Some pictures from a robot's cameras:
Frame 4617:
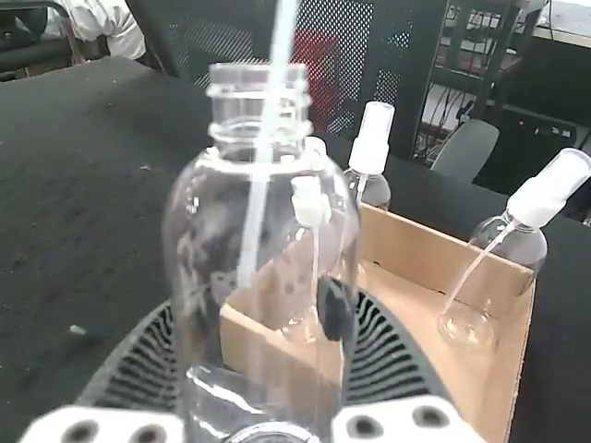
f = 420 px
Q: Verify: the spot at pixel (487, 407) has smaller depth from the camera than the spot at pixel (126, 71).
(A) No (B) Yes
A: B
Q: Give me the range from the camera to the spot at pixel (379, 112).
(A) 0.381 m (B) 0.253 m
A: B
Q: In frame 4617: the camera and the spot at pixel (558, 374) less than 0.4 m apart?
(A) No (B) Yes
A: B
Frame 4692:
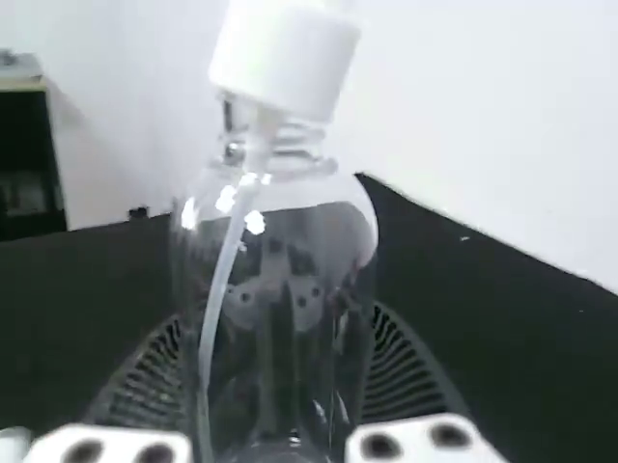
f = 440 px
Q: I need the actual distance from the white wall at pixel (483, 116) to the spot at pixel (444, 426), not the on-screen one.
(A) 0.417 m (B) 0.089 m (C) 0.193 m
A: A
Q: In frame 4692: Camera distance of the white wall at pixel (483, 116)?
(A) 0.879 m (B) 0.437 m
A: B
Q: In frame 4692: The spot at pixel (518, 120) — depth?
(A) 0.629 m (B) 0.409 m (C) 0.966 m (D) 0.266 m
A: B
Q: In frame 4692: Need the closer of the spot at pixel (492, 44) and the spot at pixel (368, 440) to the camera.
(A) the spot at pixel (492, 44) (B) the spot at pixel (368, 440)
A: B
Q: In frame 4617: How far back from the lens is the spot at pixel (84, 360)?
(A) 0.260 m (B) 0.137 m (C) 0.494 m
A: A
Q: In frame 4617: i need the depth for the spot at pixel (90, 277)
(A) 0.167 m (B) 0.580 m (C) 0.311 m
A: C
